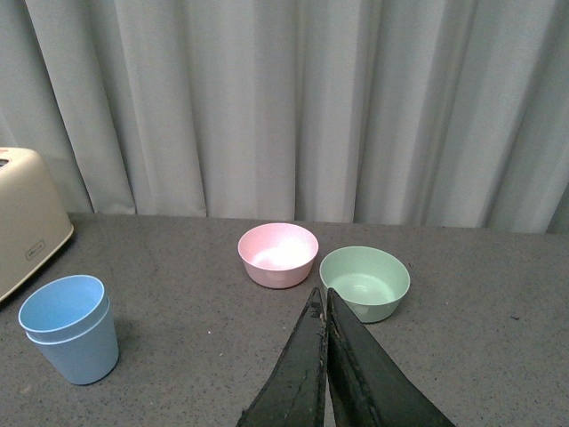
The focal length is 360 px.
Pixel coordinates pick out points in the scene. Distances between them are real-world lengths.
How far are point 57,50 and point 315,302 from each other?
612mm

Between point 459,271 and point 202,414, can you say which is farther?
point 459,271

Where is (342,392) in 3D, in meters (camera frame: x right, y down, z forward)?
(0.013, 0.038, 0.077)

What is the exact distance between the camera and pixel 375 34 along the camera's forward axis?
0.54 metres

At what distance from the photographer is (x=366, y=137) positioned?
631 millimetres

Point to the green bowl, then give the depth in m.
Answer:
(364, 281), 0.525 m

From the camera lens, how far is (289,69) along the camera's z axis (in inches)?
21.63

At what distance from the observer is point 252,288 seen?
51.9cm

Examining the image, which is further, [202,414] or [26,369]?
[26,369]

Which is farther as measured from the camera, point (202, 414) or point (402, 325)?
point (402, 325)

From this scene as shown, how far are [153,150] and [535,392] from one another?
0.63 m

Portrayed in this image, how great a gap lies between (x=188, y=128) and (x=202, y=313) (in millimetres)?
313

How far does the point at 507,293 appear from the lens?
0.51m

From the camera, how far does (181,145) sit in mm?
611

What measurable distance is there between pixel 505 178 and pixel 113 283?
2.306 feet

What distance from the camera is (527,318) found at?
46.9cm

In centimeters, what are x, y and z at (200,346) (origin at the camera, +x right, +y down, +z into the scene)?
(-10.3, 15.7, 42.9)

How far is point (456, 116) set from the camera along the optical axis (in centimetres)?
61.0
